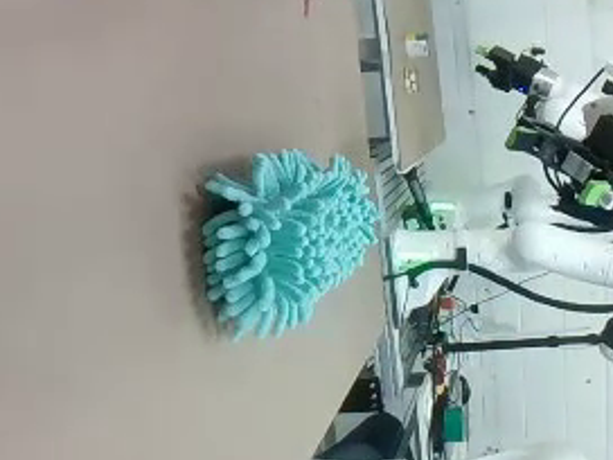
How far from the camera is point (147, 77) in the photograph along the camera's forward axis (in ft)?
1.38

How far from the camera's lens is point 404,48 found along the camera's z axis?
2054 millimetres

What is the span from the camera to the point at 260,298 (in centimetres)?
47.8

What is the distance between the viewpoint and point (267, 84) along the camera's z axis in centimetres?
61.4

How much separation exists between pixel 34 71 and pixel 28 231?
6.7 cm

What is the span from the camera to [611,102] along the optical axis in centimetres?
80.1

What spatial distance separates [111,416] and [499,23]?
365.0cm

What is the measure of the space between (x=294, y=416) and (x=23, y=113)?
14.70 inches

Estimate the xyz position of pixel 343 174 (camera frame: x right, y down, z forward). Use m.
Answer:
(0.026, -0.039, 0.567)

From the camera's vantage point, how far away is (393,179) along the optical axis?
1.86m

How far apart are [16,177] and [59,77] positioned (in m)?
0.06

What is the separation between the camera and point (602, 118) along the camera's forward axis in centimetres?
78.9

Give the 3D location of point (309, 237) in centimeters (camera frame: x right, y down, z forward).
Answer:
(0.2, 0.5, 50.3)

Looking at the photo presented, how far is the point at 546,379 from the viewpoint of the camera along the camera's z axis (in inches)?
169.12

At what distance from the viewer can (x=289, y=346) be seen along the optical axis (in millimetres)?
620

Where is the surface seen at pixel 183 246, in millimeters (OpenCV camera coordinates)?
(-68, 9, 448)

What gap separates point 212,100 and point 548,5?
11.405ft
